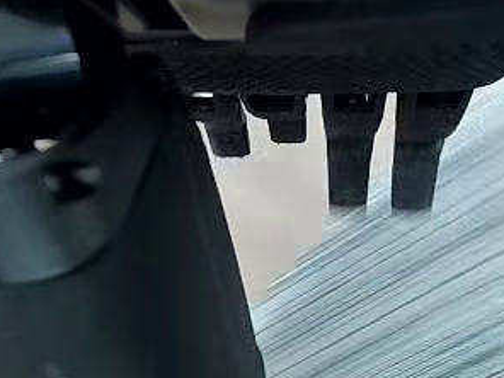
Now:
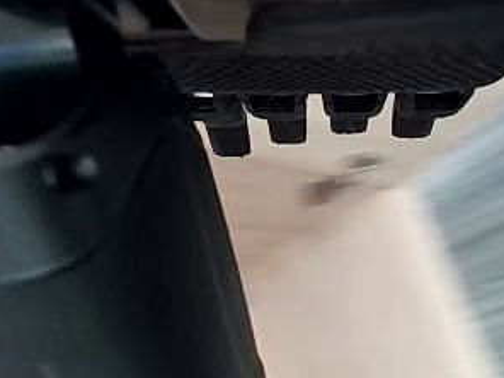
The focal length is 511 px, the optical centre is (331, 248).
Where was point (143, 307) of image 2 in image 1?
on the gripper
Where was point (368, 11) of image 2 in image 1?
on the gripper
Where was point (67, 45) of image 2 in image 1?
on the gripper
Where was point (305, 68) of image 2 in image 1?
on the gripper
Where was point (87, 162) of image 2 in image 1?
on the gripper
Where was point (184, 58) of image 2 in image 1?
on the gripper
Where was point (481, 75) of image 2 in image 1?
on the gripper
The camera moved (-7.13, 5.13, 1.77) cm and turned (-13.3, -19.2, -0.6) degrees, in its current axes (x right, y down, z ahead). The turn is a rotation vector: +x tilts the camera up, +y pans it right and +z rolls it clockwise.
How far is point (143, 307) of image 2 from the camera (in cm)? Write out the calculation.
Same point in image 1: it moves with the camera, so can't triangulate
Estimated depth ≈ 5.9 cm
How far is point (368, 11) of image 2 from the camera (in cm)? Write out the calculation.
Same point in image 1: it moves with the camera, so can't triangulate
Estimated depth ≈ 5.5 cm
